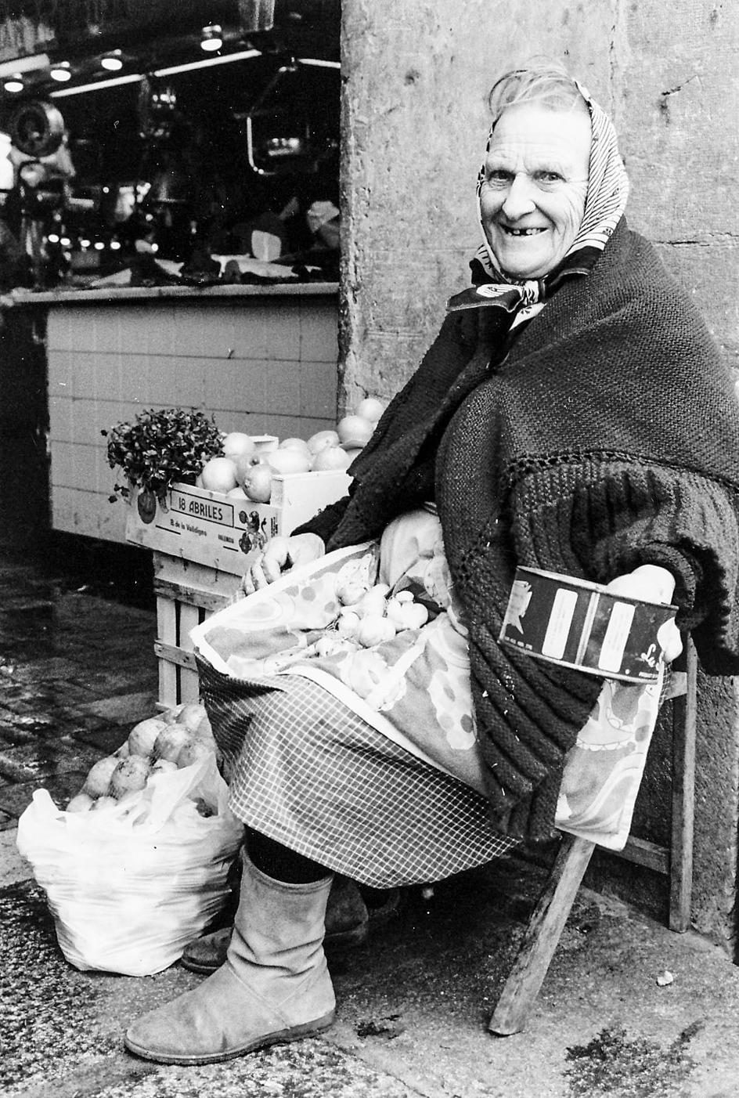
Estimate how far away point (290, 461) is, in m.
3.840
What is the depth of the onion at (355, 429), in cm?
386.3
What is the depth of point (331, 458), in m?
3.834
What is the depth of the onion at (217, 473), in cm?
391.4
